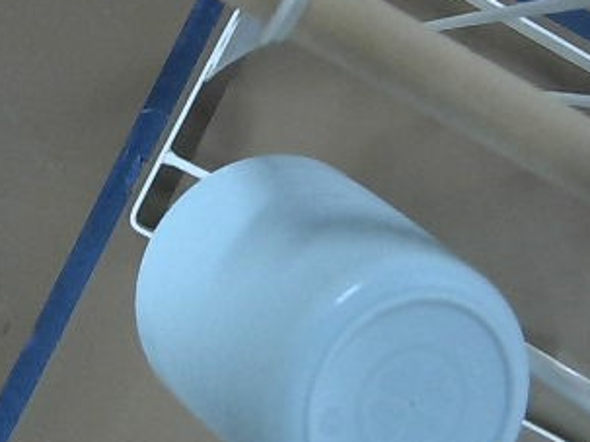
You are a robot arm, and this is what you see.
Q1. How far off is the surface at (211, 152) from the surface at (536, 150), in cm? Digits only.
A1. 18.0

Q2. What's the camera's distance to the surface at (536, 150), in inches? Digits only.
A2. 6.2

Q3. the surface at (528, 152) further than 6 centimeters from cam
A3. yes

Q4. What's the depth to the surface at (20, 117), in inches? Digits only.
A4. 12.2

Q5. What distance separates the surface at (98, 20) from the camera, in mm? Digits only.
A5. 312

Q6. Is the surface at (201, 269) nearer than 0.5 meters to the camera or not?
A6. yes

